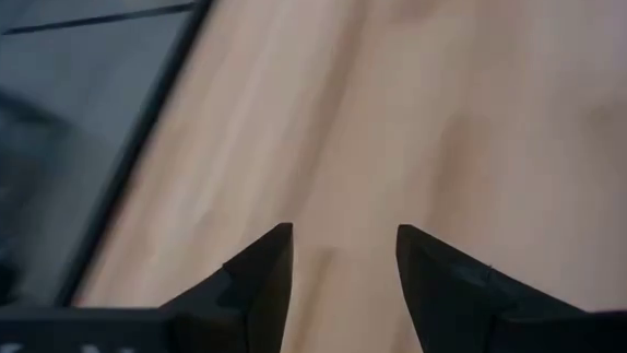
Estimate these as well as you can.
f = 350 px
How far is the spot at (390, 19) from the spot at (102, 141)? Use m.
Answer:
2.412
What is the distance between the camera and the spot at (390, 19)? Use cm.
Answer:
39.0
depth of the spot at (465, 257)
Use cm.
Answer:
8.3
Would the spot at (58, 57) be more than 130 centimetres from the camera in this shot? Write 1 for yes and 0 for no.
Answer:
1
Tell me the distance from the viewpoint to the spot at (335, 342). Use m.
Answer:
0.290
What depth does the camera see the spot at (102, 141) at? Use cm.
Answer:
231.0
